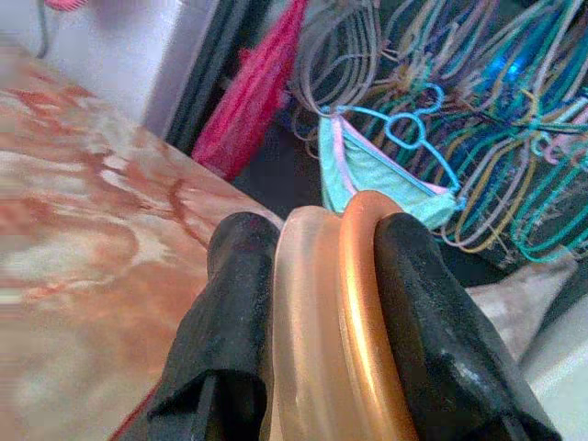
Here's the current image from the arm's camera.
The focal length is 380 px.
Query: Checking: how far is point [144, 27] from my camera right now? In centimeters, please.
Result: 62.4 cm, roughly.
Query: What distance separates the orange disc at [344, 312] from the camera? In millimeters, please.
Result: Approximately 73 mm.
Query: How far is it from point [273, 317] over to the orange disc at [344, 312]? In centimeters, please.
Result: About 1.5 cm, straight-line.
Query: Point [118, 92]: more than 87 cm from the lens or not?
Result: No
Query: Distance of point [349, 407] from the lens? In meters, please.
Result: That's 0.065 m.
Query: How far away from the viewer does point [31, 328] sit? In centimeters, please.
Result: Looks like 21.6 cm.
